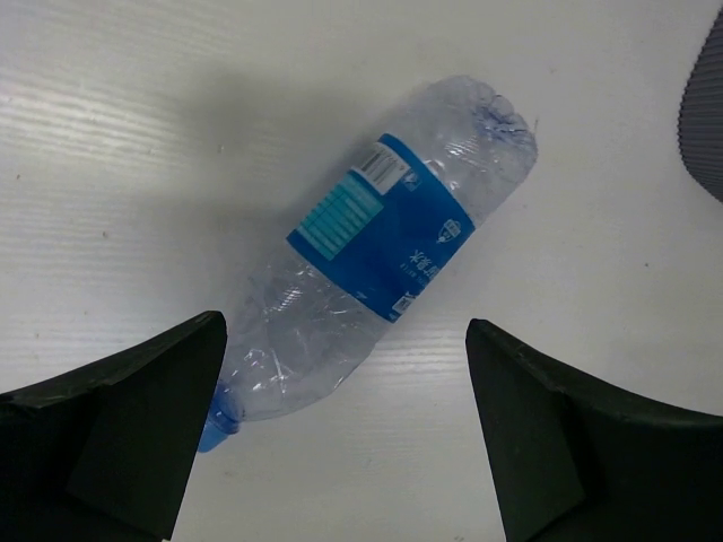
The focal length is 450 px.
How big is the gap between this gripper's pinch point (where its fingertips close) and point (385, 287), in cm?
5.8

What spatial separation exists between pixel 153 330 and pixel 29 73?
12.0 centimetres

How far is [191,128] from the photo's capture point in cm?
19.9

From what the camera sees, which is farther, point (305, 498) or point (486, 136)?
point (305, 498)

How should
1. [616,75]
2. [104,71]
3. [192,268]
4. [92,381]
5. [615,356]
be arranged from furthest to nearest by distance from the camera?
1. [615,356]
2. [616,75]
3. [192,268]
4. [104,71]
5. [92,381]

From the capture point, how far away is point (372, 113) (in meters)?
0.223

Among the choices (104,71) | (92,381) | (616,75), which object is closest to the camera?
(92,381)

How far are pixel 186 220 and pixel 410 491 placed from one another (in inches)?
9.12

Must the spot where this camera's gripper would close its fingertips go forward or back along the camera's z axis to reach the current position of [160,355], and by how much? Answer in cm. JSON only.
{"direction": "back", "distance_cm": 4.6}

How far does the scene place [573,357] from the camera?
0.318 m

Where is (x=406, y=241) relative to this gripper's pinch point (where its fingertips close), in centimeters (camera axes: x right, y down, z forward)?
(2.6, -3.2, 4.6)

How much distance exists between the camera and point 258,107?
206mm

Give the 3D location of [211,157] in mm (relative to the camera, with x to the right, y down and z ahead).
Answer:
(-70, -55, 205)

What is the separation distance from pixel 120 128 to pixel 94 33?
37mm

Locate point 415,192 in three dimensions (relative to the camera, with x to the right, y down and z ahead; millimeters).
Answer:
(23, -35, 189)

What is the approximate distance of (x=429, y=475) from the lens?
0.307 meters

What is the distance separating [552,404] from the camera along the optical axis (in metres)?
0.082

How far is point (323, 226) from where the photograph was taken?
189 millimetres

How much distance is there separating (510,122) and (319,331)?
0.132 meters

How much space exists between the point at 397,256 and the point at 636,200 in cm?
19.9

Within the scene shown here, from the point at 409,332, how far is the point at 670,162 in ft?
0.694

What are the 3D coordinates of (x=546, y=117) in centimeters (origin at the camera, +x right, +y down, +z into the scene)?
(10.7, -9.1, 25.5)

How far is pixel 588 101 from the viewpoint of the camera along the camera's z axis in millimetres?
261

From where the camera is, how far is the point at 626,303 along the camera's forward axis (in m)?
0.319

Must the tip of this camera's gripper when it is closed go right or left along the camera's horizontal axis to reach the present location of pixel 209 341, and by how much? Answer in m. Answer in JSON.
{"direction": "left", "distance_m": 0.041}

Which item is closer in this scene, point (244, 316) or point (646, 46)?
point (244, 316)
